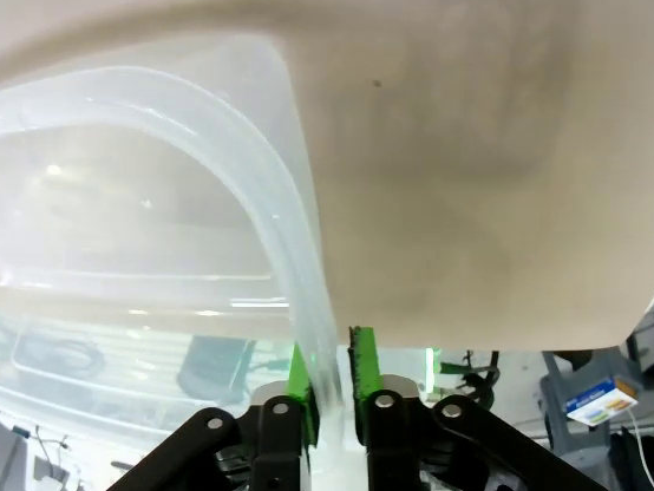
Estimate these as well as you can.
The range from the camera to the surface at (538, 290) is 22.5 centimeters.
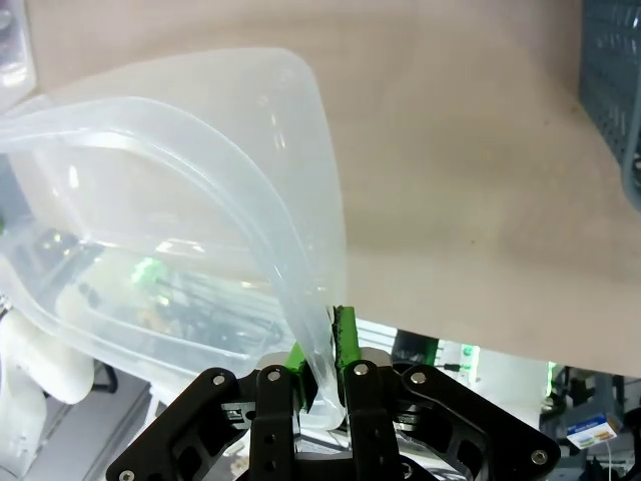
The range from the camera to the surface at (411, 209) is 31.7 centimeters.
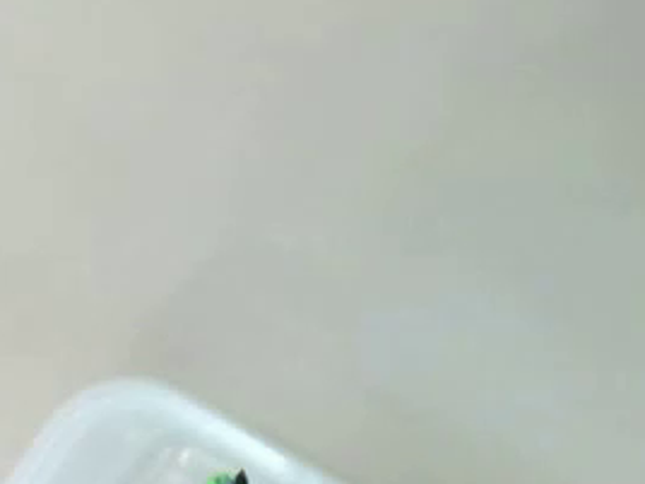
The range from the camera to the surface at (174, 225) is 41.6 centimeters.
